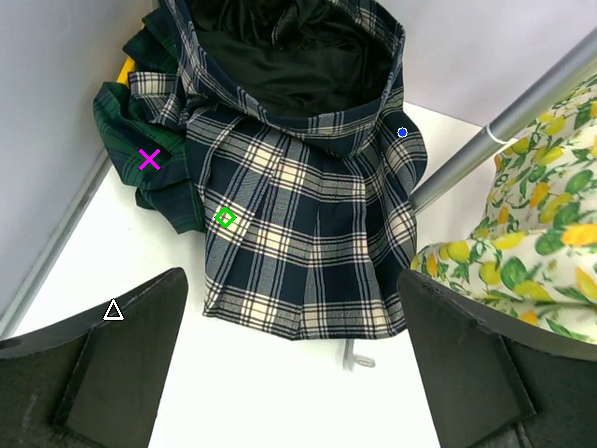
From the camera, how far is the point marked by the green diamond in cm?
Around 39.3 cm

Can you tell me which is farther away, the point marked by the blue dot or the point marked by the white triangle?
The point marked by the blue dot

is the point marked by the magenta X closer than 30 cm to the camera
No

